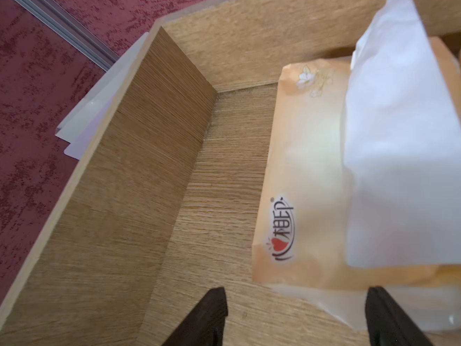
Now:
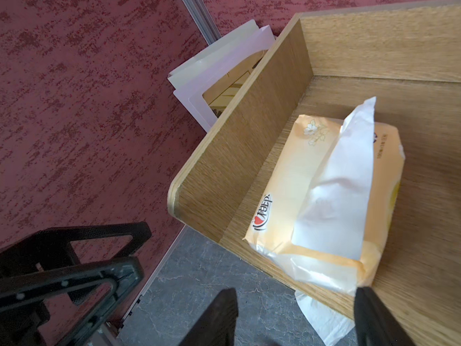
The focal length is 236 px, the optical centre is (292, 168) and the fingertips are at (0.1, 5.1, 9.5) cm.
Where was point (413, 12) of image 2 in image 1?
out of view
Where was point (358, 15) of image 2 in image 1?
[234, 3]
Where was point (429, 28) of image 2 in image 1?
out of view
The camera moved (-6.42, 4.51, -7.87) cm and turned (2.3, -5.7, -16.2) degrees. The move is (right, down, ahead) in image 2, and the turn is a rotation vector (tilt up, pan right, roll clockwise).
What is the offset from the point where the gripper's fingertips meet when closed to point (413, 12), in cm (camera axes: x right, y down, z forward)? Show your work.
Same point in image 1: out of view, so can't triangulate
Estimated depth ≈ 22.9 cm
Right of the camera ≈ 11.8 cm
Down from the camera ≈ -14.1 cm
Offset = (right, down, depth) − fingertips = (11.8, -14.1, 22.9) − (0.1, 5.1, 9.5) = (11.7, -19.2, 13.4) cm
Is that point where the fingertips would close? no
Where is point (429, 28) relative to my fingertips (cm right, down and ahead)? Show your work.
Same point in image 1: out of view, so can't triangulate
Estimated depth ≈ 23.2 cm
Right of the camera ≈ 13.6 cm
Down from the camera ≈ -12.8 cm
Offset = (right, down, depth) − fingertips = (13.6, -12.8, 23.2) − (0.1, 5.1, 9.5) = (13.5, -17.9, 13.7) cm
Is that point where the fingertips would close? no
